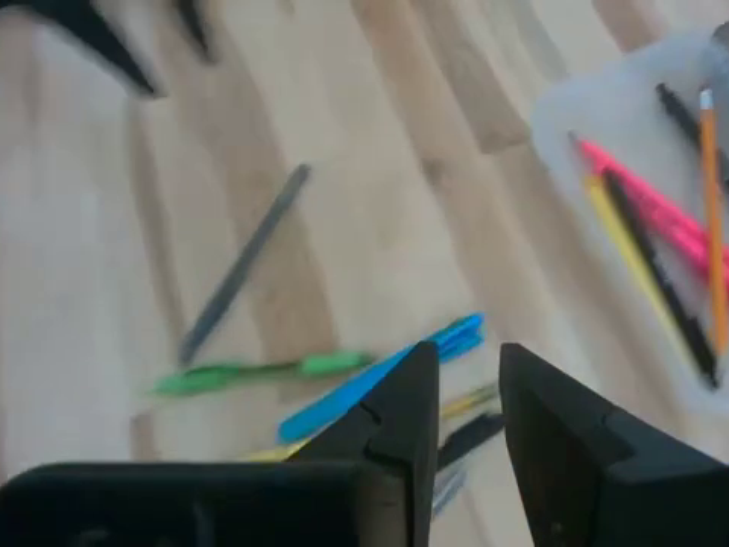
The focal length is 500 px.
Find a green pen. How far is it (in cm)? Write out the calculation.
Location: (216, 374)
Endpoints: (157, 385), (368, 354)
Size in pixels = sqrt((368 - 157)**2 + (385 - 354)**2) = 213 px
Real size ~ 12.8 cm
Distance = focal length * real size / size in pixels = 500 * 12.8 / 213 = 30.0 cm
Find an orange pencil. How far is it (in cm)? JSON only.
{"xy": [710, 123], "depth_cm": 31.9}
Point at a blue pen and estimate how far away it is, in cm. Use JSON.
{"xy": [459, 339], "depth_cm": 29.2}
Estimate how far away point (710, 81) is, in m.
0.33
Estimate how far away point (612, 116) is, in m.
0.34
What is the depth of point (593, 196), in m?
0.32
